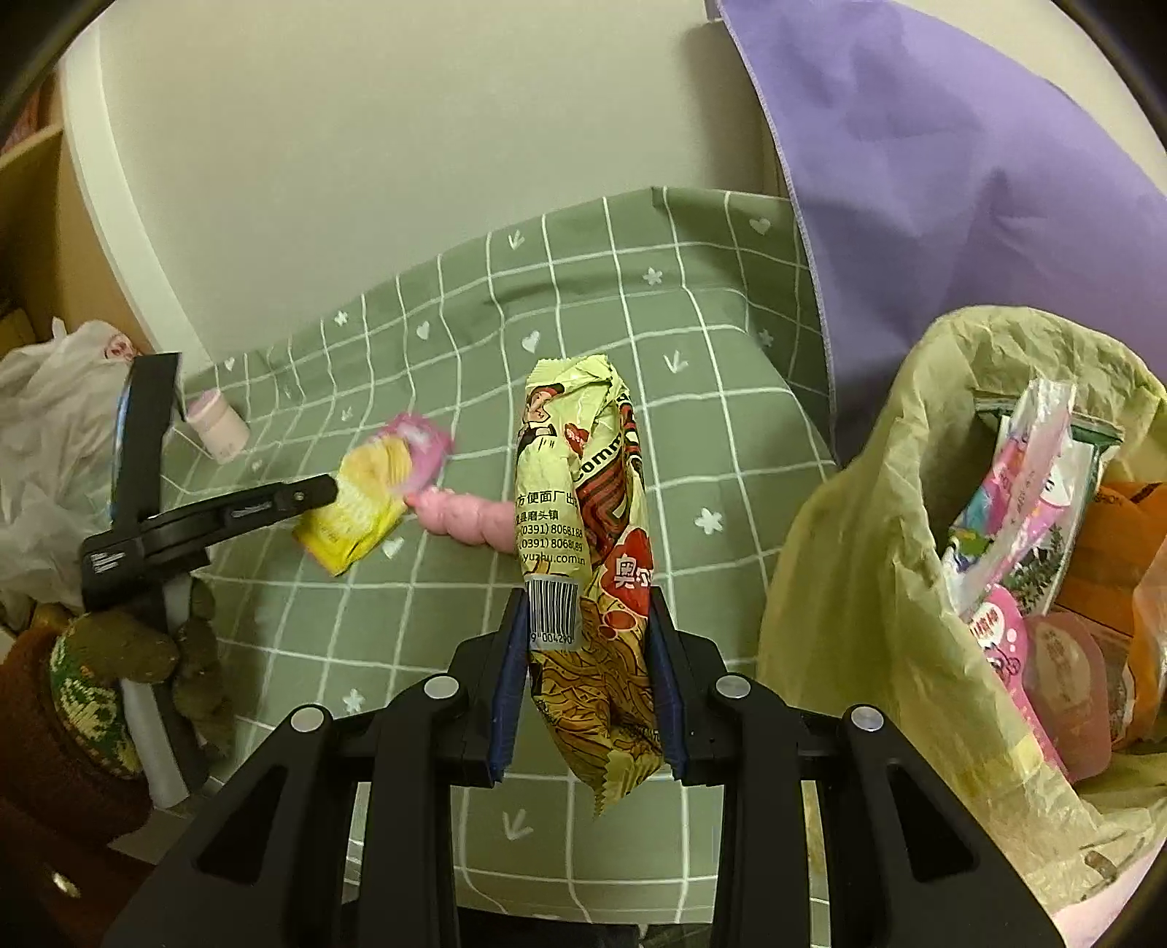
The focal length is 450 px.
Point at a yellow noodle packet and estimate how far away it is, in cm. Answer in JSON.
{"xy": [584, 524], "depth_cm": 11.5}
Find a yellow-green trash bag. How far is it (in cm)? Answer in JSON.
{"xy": [861, 583], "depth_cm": 12.3}
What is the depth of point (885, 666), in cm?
10.1
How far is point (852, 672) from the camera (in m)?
0.121
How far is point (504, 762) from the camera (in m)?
0.070
